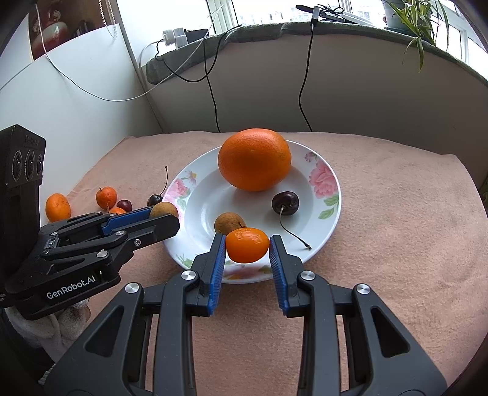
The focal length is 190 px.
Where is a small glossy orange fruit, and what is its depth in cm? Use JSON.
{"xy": [246, 244], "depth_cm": 11.1}
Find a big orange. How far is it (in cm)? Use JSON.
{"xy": [255, 158], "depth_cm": 16.7}
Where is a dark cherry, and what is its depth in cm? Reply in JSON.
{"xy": [287, 198], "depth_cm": 16.8}
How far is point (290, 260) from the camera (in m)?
0.092
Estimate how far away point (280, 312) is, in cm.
11.9
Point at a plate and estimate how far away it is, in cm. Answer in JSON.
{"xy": [200, 194], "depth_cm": 21.4}
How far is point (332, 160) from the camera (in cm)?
22.5
